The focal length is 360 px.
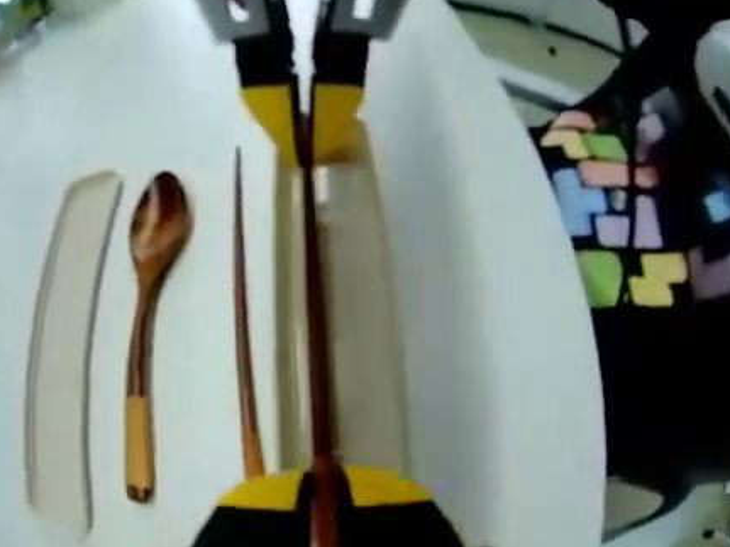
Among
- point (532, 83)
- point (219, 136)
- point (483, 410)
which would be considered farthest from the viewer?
point (532, 83)

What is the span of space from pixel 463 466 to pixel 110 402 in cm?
18.1

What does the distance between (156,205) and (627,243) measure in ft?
1.033

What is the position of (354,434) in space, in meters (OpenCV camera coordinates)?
(-0.003, 0.070, 0.143)

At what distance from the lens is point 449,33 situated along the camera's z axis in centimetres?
29.0

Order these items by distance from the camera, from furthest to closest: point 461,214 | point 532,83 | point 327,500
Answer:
point 532,83
point 461,214
point 327,500

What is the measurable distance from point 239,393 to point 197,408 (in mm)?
23

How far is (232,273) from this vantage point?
174 millimetres

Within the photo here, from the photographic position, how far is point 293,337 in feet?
0.528

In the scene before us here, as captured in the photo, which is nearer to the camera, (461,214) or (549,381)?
(549,381)

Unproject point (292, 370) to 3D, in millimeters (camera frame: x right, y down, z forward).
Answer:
(-33, 44, 155)

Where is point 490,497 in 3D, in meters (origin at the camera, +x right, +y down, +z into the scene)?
(0.061, 0.100, 0.132)

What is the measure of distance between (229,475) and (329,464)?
2.25 inches

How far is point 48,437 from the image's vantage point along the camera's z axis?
0.127 meters

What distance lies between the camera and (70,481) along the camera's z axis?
0.388 ft

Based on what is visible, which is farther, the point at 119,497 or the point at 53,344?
the point at 53,344

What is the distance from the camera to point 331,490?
10.6cm

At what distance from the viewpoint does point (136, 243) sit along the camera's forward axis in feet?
0.558

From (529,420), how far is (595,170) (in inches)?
8.22

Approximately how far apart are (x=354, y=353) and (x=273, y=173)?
117mm

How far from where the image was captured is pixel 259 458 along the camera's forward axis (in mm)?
136

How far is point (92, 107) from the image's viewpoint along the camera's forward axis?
0.812ft

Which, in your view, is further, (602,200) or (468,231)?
(602,200)
